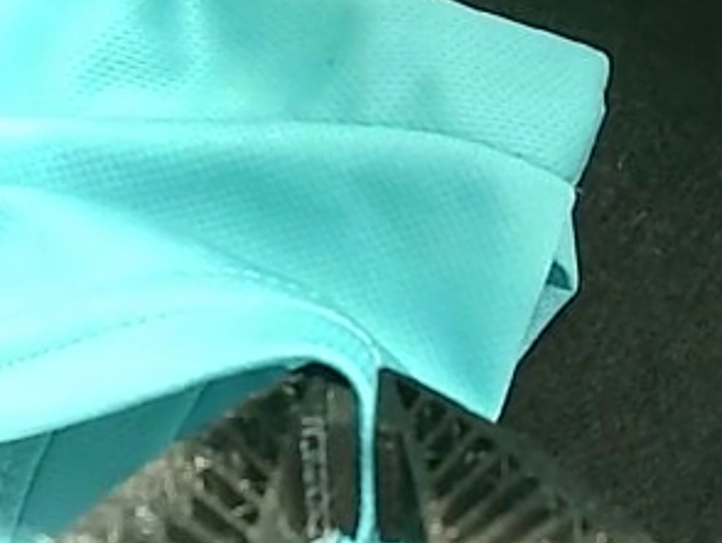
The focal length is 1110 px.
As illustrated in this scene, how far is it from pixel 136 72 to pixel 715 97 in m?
0.112

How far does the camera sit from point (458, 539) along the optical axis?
0.101 m

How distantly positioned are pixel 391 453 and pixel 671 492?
4.06 inches

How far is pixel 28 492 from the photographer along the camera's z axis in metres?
0.171

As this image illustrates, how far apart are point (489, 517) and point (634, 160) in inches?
4.79

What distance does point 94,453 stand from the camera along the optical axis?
170mm

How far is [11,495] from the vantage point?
171mm

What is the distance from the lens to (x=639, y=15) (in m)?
0.211

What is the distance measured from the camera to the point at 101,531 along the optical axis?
101mm

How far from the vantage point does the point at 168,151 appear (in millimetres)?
158

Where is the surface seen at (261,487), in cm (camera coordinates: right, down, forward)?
(-1.0, 2.1, 11.0)

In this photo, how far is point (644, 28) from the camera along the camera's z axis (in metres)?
0.211

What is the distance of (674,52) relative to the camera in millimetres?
212

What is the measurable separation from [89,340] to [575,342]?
94 mm

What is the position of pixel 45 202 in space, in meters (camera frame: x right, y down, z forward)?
(-0.044, -0.010, 0.156)

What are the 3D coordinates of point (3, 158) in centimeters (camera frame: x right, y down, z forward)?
(-5.0, -1.6, 15.7)
